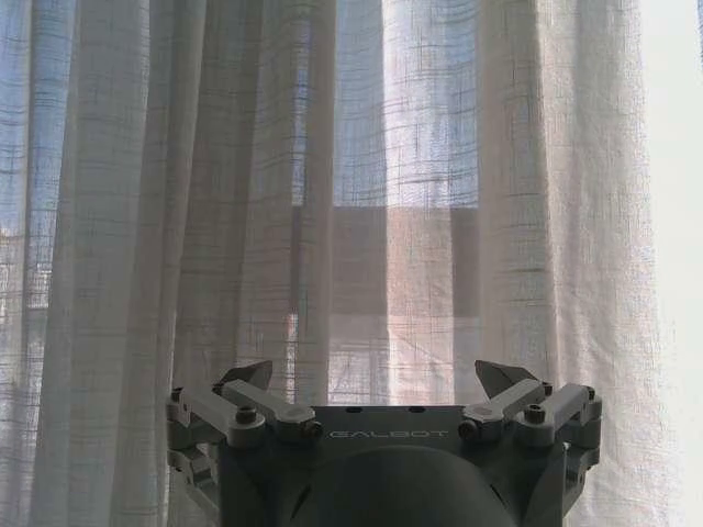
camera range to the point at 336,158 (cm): 46.3
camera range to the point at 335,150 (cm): 46.4
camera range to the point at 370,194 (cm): 46.3
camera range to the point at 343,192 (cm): 45.9
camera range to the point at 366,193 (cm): 46.2
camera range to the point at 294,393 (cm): 42.8
